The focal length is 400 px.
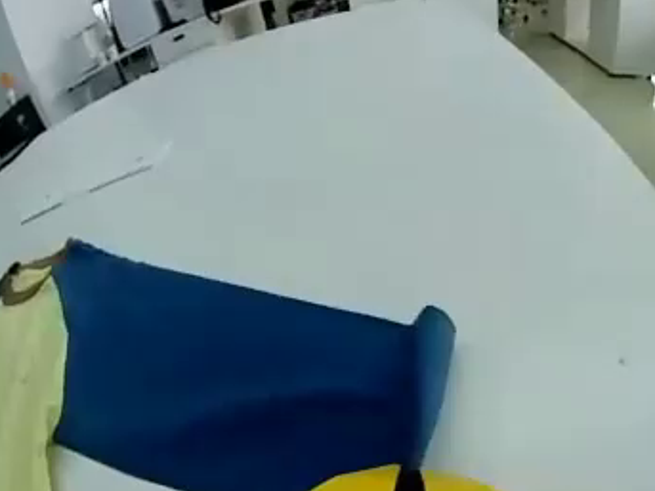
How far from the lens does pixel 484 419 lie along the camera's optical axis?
0.140 m

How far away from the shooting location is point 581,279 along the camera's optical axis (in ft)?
0.569

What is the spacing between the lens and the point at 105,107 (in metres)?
0.831

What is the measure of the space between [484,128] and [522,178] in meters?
0.077

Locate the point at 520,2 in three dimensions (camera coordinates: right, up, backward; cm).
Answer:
(171.5, 240.7, -306.1)

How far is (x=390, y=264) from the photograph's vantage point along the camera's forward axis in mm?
225

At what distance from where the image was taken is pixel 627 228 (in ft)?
0.620

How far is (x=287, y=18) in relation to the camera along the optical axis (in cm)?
405.0

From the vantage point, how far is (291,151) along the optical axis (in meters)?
0.357

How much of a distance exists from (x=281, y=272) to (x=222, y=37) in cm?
228.8

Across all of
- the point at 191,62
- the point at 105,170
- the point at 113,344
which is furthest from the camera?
the point at 191,62

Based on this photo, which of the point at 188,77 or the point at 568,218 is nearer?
the point at 568,218

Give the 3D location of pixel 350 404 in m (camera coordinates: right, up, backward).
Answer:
(0.008, -0.068, -0.165)

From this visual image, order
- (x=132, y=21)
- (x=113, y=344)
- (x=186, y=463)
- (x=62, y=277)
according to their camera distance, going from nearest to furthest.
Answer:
(x=186, y=463) → (x=113, y=344) → (x=62, y=277) → (x=132, y=21)

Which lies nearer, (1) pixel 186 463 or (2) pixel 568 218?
(1) pixel 186 463

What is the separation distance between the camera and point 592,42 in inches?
80.54

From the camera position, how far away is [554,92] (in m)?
0.335

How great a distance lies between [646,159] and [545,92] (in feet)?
5.255

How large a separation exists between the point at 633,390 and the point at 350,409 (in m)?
0.122

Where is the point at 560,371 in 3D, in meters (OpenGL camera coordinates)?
(0.095, -0.052, -0.141)

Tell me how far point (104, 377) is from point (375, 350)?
0.568ft

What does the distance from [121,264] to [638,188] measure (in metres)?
0.393

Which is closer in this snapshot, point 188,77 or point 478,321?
point 478,321
